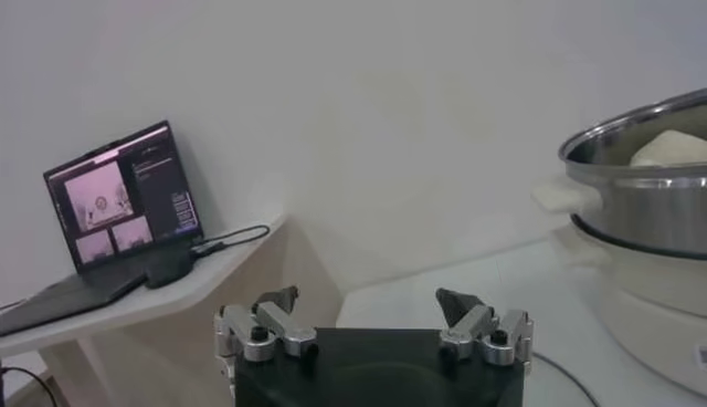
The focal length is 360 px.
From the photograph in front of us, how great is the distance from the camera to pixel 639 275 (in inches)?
12.47

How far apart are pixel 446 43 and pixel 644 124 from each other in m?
0.32

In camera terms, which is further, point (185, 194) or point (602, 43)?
point (185, 194)

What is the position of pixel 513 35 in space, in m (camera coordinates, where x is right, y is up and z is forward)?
(0.262, 0.280, 0.598)

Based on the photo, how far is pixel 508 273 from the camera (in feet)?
1.99

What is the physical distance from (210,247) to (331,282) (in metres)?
0.27

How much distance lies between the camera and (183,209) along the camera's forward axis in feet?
2.42

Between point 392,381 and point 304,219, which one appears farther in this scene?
point 304,219

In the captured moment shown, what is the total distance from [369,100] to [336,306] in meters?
0.43

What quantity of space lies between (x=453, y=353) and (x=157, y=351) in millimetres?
952

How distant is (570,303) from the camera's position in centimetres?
48.5

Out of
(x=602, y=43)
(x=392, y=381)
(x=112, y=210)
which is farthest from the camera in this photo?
(x=112, y=210)

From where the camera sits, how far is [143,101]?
0.74m

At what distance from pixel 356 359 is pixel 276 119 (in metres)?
0.62

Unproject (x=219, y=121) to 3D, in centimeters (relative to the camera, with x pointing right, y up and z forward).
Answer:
(-27.1, 16.7, 72.2)

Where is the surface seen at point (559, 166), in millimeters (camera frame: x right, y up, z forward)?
(360, 68, 636)

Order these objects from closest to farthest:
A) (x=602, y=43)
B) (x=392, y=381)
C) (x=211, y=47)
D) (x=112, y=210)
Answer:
(x=392, y=381), (x=602, y=43), (x=211, y=47), (x=112, y=210)

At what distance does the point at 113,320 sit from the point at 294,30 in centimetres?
54.1

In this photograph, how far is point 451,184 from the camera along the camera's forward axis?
0.68 metres

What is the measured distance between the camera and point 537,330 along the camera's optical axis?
1.517 ft

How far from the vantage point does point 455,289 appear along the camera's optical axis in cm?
62.2

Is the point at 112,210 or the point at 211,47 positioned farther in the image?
the point at 112,210

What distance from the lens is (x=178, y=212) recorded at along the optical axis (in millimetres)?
740
